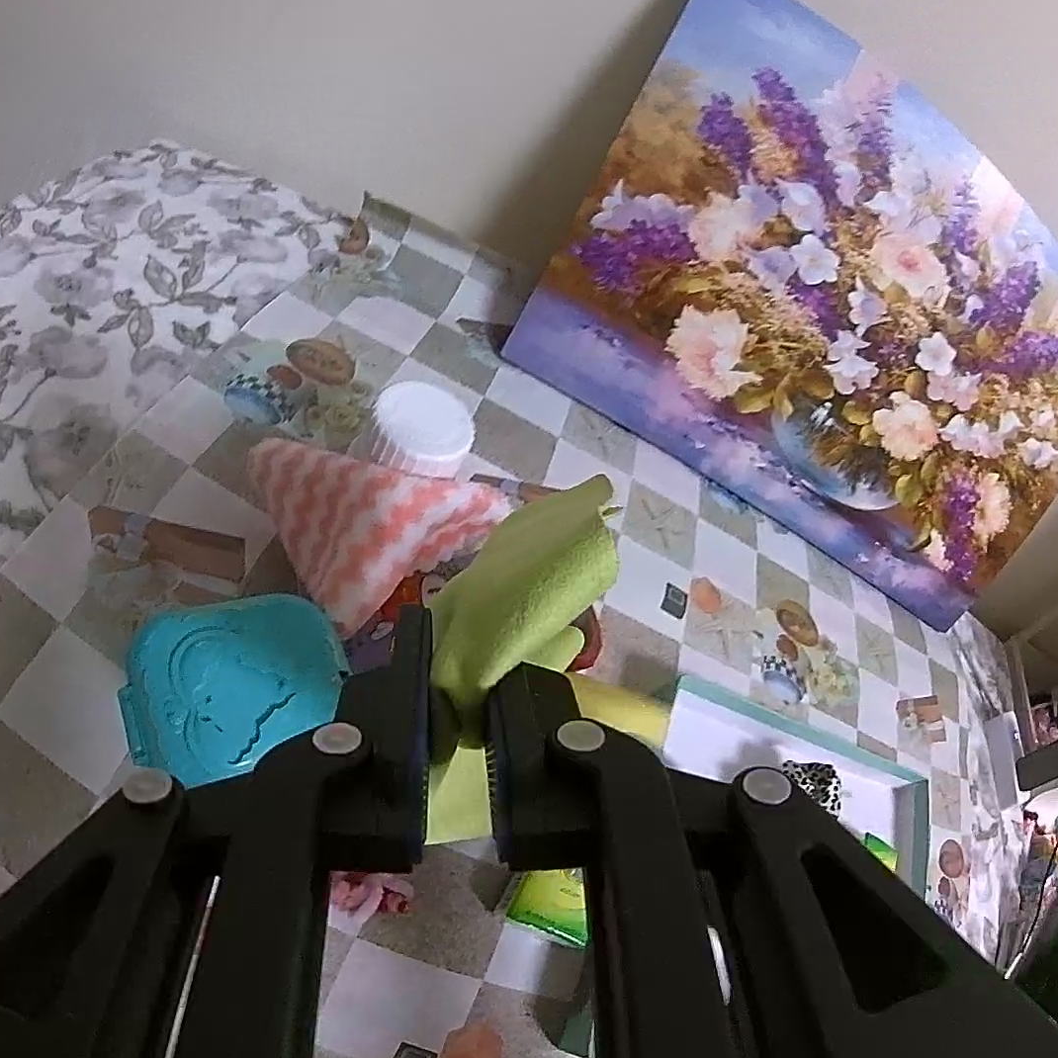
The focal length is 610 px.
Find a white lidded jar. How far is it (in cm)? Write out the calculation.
Pixel: (424, 429)
Opposite edges: (373, 422), (473, 435)
Span in the image = √((473 − 373)² + (435 − 422)²) = 101 px
Real span ≈ 4.9 cm
Distance = focal length × real span ÷ span in the image = 610 × 4.9 ÷ 101 = 29.6 cm
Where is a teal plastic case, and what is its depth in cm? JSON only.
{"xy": [231, 686], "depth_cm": 19.4}
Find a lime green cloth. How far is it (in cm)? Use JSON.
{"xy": [529, 587], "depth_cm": 10.8}
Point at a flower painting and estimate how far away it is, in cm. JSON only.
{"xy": [844, 301], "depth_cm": 40.9}
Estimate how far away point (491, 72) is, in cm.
46.7
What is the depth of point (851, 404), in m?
0.44
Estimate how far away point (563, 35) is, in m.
0.42
